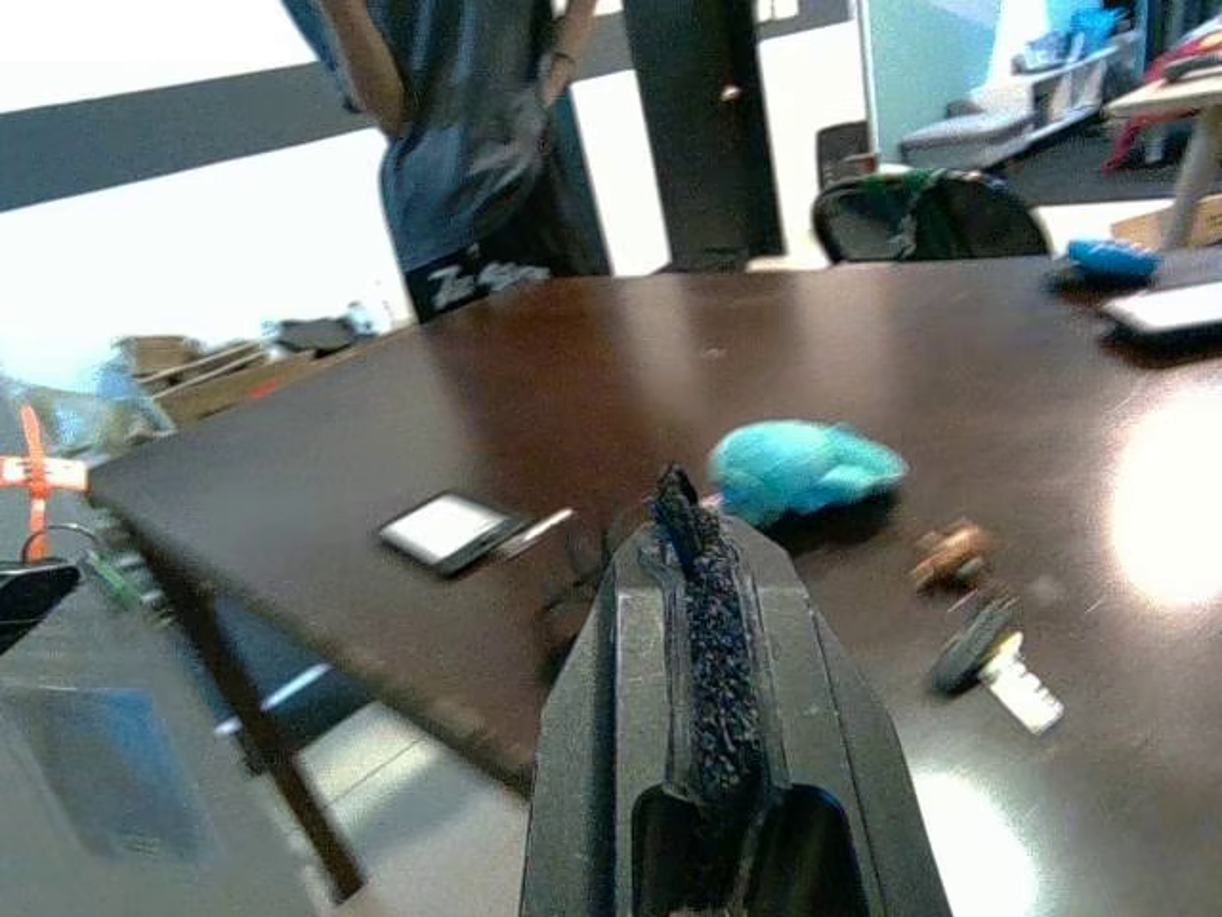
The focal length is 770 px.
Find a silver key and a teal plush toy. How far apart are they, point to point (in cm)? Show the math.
Silver key: pixel (1020, 692), depth ≈ 28.2 cm
Teal plush toy: pixel (774, 467), depth ≈ 40.6 cm
Difference in the image plane ≈ 10.3 cm
Depth difference = 40.6 − 28.2 = 12.4 cm
Total distance = √(difference in the image plane² + depth difference²) = √(10.3² + 12.4²) = 16.1 cm
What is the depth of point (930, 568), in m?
0.36
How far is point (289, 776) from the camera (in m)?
0.99
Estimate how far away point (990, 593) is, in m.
0.33
